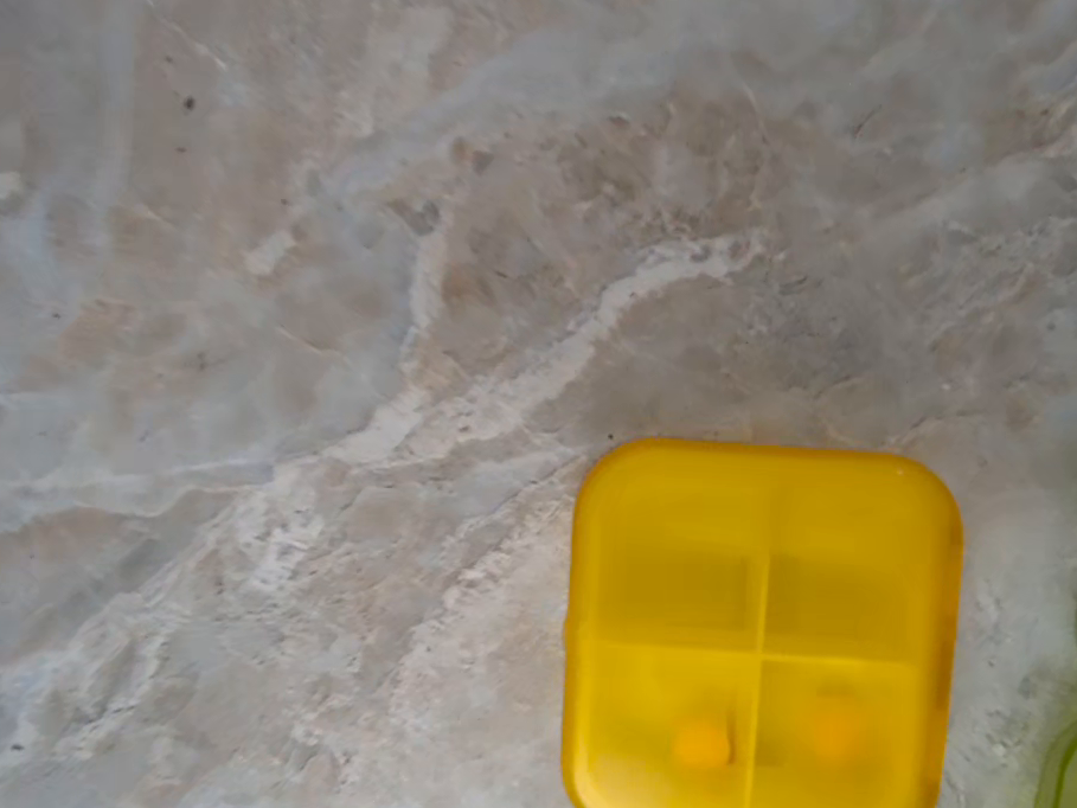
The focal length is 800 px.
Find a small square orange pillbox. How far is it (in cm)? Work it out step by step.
Location: (762, 647)
Endpoints: (565, 636), (952, 663)
Span in pixels = √((952 − 565)² + (663 − 636)²) = 388 px
Physical span ≈ 7.4 cm
Distance from the camera = focal length × physical span ÷ span in pixels = 800 × 7.4 ÷ 388 = 15.3 cm
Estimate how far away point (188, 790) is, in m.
0.174
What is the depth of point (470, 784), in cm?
17.4
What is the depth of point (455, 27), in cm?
16.4
